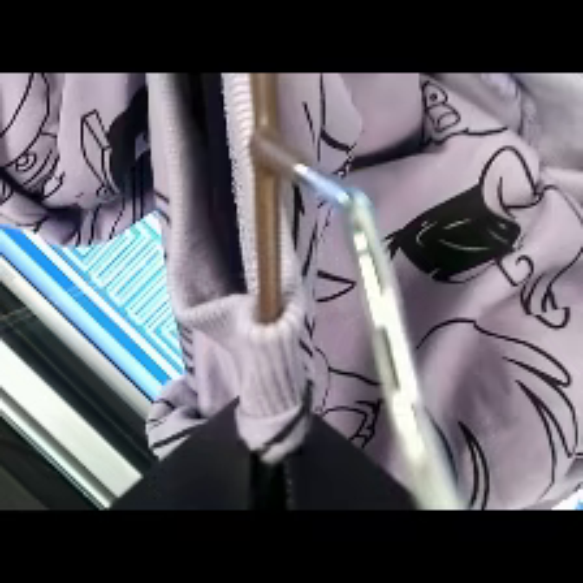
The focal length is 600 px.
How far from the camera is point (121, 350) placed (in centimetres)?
41.1

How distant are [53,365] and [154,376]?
0.239ft

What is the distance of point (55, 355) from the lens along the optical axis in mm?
417

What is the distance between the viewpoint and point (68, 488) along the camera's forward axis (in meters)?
0.439

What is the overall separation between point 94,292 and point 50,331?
0.143 feet

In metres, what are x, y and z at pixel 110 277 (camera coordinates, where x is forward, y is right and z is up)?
(0.399, -0.096, 0.031)

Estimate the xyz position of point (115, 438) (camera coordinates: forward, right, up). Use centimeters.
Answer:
(42.6, -9.8, -8.2)

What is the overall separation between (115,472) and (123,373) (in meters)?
0.074

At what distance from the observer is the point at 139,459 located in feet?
1.403

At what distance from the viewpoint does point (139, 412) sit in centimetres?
42.1

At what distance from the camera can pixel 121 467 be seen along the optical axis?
0.429 meters

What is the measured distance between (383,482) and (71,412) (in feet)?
1.099

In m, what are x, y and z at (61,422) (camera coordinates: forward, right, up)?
(0.427, -0.138, -0.071)

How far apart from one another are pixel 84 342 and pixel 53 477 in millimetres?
106

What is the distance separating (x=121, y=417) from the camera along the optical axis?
423 millimetres

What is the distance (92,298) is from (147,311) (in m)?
0.038

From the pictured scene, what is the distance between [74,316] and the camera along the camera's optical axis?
0.409 meters

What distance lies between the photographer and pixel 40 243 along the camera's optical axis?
1.296 feet
